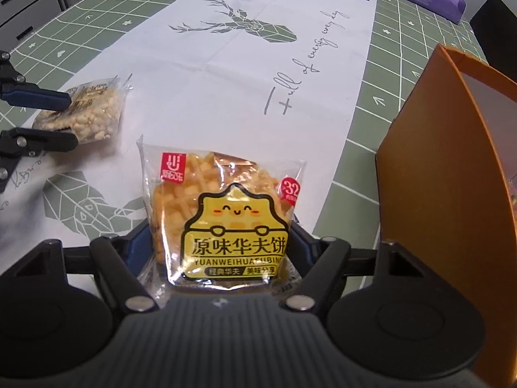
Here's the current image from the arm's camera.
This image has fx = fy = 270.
From this vantage point, how far off is the yellow-labelled waffle packet? A rough figure will do.
around 128 millimeters
From this vantage point, how far off is the orange cardboard box? A rough figure will do.
around 104 millimeters
The yellow-labelled waffle packet @ (222, 209) to the orange cardboard box @ (444, 191), how far? A rough figure will do.
around 116 millimeters
Jaw opening for the yellow-labelled waffle packet? A rough figure will do.
around 70 millimeters
